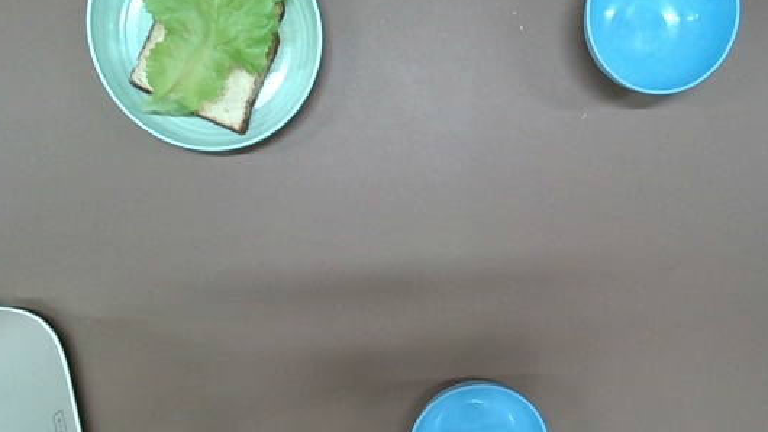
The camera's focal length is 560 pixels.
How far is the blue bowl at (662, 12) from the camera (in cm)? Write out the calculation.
True size: about 13.1 cm
Edges: (586, 10), (739, 10)
Apparent size = 739 - 586 = 153 px
Depth = focal length * true size / apparent size = 560 * 13.1 / 153 = 47.9 cm
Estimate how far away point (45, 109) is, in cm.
50.5
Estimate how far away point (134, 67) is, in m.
0.492
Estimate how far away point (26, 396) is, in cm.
47.5
